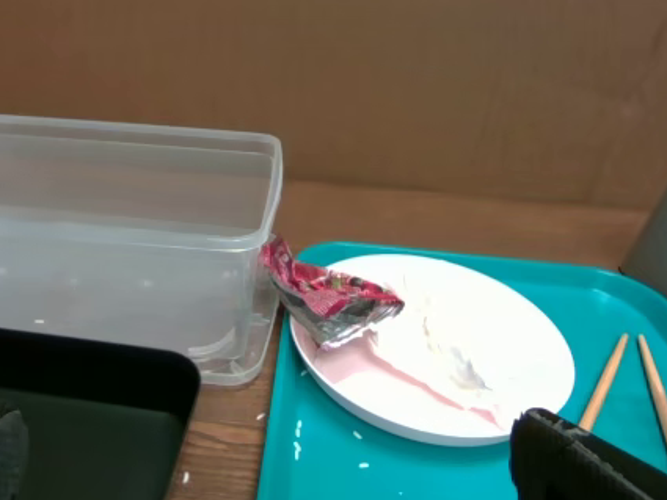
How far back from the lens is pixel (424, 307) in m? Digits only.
0.402
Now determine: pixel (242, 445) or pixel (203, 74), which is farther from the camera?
pixel (203, 74)
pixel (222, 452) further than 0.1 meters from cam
yes
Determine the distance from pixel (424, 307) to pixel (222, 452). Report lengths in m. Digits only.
0.193
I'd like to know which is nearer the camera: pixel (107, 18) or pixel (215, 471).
pixel (215, 471)
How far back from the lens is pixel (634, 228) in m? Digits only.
0.594
